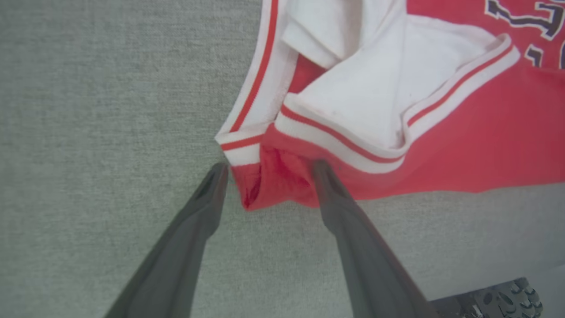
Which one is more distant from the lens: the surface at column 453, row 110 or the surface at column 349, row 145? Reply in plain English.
Given the surface at column 453, row 110 and the surface at column 349, row 145, the farther one from the lens is the surface at column 453, row 110.
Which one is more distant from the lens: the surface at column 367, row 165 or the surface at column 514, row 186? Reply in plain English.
Given the surface at column 367, row 165 and the surface at column 514, row 186, the farther one from the lens is the surface at column 514, row 186.
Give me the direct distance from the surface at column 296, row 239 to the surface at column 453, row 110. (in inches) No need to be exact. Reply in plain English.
Measured point to point, the surface at column 296, row 239 and the surface at column 453, row 110 are 5 inches apart.
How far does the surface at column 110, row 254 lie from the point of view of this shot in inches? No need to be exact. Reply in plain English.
From where the picture was taken, the surface at column 110, row 254 is about 4 inches away.
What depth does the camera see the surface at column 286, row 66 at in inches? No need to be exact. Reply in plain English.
The photo places the surface at column 286, row 66 at a depth of 4 inches.
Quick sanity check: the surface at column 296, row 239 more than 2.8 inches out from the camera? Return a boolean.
True
